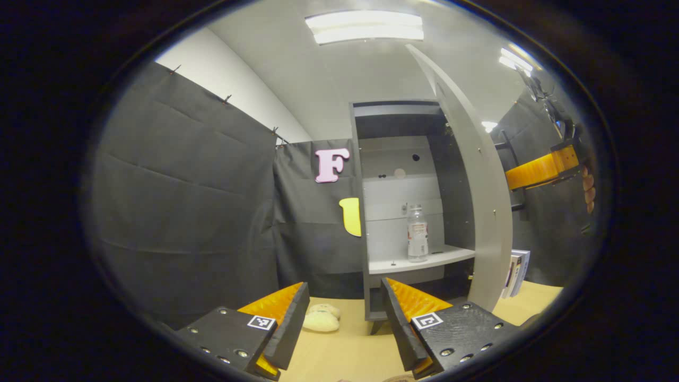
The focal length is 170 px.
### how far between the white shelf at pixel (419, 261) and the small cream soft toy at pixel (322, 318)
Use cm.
46.9 cm.

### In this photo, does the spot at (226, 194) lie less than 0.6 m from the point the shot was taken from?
No.

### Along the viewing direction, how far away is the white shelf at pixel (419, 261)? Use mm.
441 mm.

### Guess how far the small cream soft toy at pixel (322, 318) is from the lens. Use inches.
19.9 in.

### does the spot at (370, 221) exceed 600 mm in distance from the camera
Yes.

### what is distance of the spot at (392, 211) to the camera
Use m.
0.709 m.

